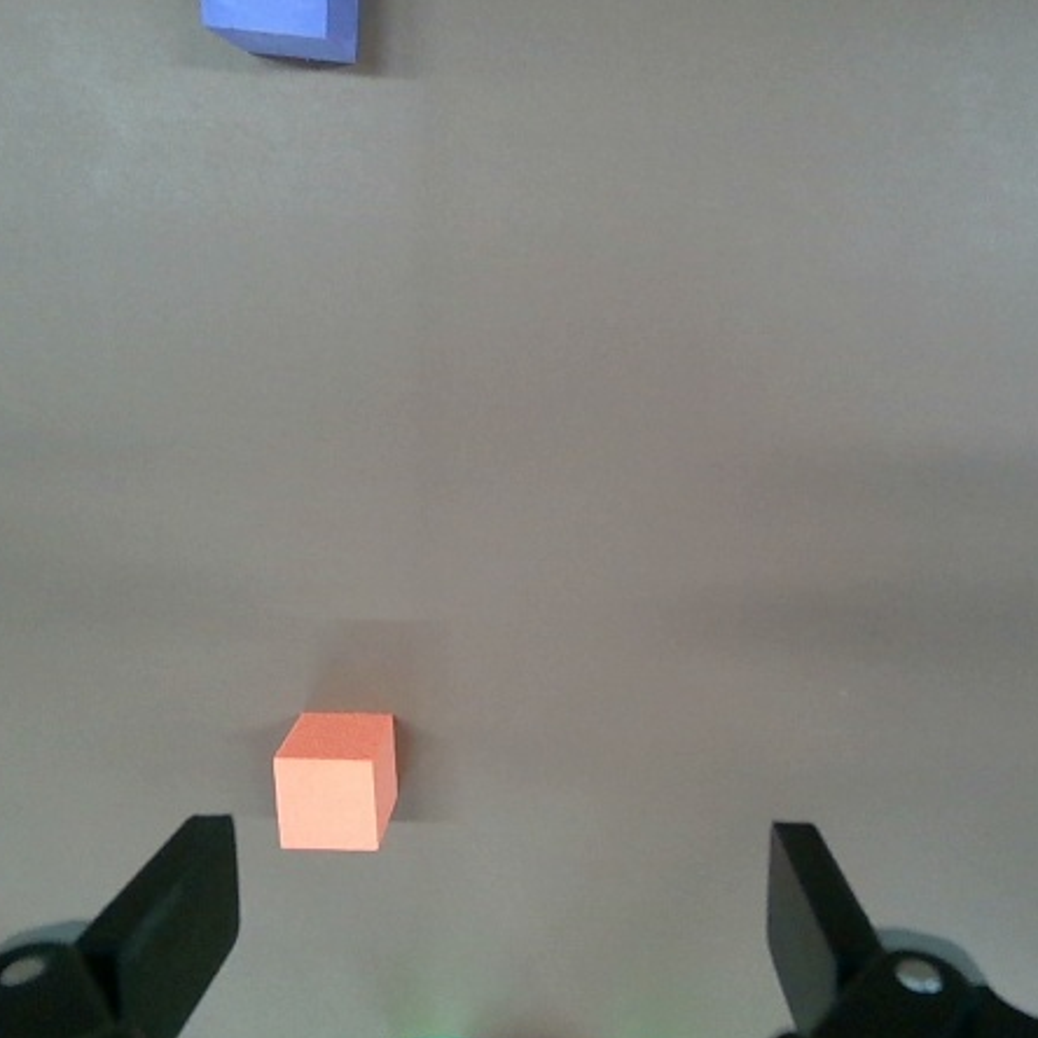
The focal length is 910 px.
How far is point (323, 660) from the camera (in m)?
0.580
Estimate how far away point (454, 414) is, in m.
0.536
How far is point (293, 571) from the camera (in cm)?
56.4
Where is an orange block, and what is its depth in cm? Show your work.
Location: (335, 779)
Endpoints: (336, 711), (336, 849)
Size in the image = 849 − 711 = 138 px
Physical size ≈ 8.4 cm
Distance from the camera = focal length × physical size ÷ size in the image = 910 × 8.4 ÷ 138 = 55.4 cm
